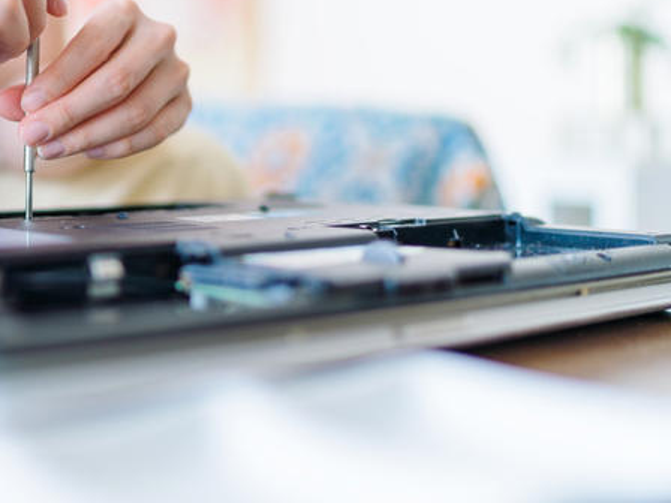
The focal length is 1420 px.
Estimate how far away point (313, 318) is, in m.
0.499
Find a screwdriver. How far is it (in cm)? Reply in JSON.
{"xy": [29, 148], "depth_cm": 69.7}
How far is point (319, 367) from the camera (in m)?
0.496
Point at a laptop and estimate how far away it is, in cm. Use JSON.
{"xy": [174, 282], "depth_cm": 55.1}
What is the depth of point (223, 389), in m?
0.473
